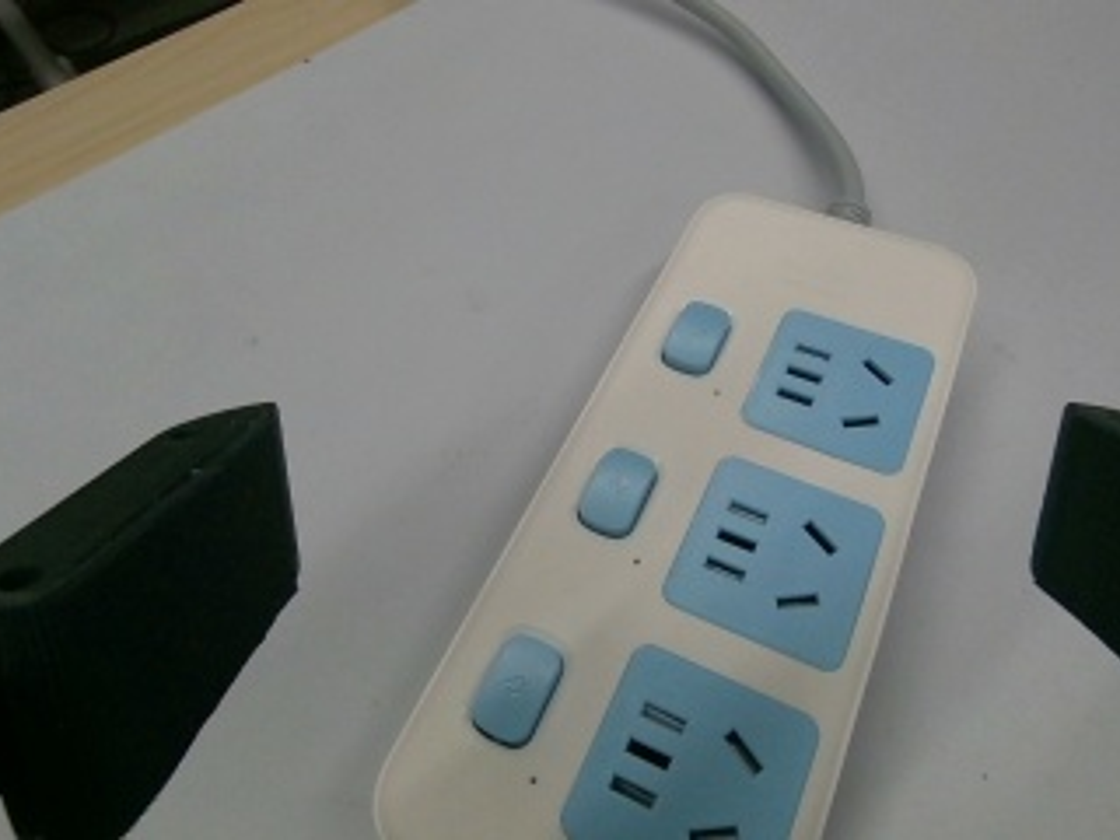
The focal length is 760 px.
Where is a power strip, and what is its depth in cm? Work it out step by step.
Position in the image: (638, 708)
Edge pixels: (531, 504), (883, 609)
Size in the image = √((883 − 531)² + (609 − 504)²) = 367 px
Actual size ≈ 7.0 cm
Distance = focal length × actual size / size in the image = 760 × 7.0 / 367 = 14.5 cm
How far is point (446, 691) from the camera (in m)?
0.135
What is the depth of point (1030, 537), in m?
0.174
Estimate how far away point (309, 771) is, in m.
0.156
